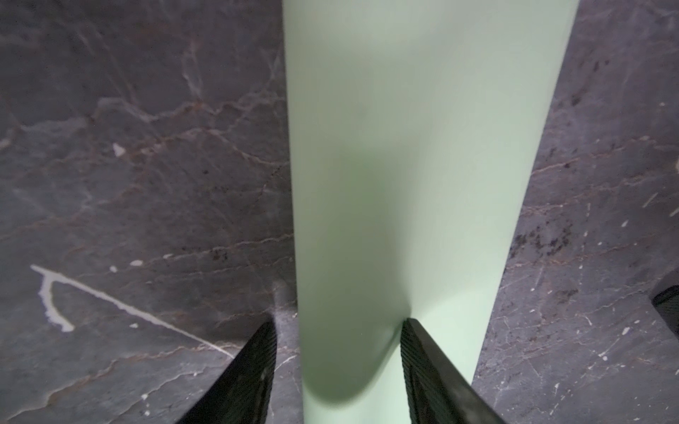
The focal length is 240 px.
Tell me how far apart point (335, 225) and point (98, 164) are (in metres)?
0.07

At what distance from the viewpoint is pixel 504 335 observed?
12.0 cm

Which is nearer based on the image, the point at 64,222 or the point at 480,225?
the point at 64,222

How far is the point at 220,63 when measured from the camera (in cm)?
6.3

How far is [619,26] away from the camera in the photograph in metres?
0.08

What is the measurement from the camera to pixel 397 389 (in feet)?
0.38

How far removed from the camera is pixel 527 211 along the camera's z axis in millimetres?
95

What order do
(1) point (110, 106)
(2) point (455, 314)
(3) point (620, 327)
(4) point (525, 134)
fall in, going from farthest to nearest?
(3) point (620, 327) → (2) point (455, 314) → (4) point (525, 134) → (1) point (110, 106)

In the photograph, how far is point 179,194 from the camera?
7.2cm

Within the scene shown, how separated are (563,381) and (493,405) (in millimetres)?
46

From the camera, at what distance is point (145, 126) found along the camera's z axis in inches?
2.54

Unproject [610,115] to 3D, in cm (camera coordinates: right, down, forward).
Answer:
(10.0, -2.9, 8.6)

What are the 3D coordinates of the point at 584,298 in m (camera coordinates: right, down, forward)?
(0.125, 0.047, 0.120)

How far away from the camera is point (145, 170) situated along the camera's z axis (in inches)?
2.69

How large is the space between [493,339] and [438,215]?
0.261 feet

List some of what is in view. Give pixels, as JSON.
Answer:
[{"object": "strip", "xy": [404, 147]}]

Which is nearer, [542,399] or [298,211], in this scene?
[298,211]

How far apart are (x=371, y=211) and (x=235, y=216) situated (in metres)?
0.04
